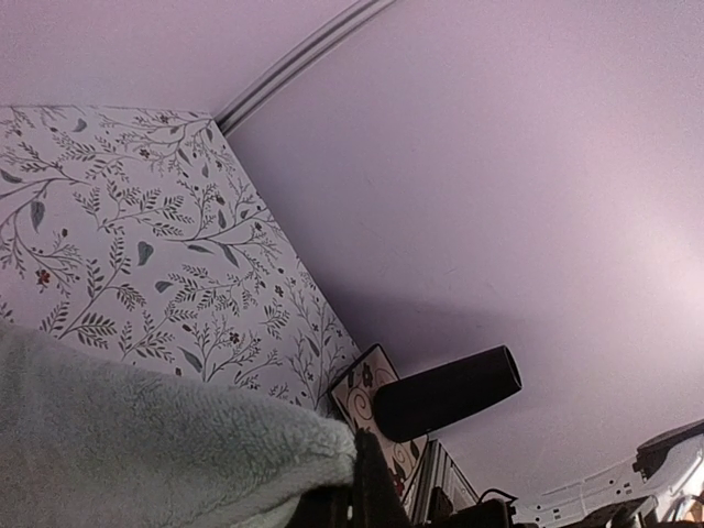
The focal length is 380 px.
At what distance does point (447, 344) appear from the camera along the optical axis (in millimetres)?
622

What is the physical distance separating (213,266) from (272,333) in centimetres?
10.9

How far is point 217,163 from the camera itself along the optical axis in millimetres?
531

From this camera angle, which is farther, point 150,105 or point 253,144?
point 253,144

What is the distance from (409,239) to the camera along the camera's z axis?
595 mm

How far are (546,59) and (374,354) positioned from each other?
1.807ft

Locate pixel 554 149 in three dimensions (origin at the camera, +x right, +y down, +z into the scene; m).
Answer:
(0.314, -0.166, 0.496)

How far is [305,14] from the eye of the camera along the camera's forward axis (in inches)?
18.18

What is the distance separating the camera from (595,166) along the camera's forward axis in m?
0.482

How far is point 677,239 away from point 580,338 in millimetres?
246

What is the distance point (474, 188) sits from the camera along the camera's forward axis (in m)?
0.547

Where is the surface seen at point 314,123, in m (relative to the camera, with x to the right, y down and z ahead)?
(-0.057, -0.222, 0.590)

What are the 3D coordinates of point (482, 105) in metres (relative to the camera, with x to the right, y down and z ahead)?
(0.202, -0.232, 0.512)

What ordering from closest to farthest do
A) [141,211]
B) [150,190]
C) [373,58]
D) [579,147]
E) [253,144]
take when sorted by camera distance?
[141,211]
[150,190]
[579,147]
[373,58]
[253,144]

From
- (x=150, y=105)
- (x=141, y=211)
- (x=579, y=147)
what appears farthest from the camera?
(x=579, y=147)

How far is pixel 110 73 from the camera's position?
326mm

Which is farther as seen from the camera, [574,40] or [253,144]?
[253,144]

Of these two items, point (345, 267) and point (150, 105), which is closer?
point (150, 105)

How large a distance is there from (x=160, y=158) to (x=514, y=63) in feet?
1.710

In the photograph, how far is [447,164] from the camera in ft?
1.804

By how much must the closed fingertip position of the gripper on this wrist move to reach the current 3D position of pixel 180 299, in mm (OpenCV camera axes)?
(-171, -10, 261)

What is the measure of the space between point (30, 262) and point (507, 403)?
72.4cm

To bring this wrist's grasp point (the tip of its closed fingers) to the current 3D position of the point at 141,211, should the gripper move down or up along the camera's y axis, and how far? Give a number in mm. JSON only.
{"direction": "up", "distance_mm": 102}

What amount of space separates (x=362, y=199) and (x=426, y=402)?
327 millimetres

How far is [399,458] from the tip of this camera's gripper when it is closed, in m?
0.505

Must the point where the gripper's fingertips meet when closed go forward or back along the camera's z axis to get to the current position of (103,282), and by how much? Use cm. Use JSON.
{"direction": "forward", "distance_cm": 19.0}

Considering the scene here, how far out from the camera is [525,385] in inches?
23.63
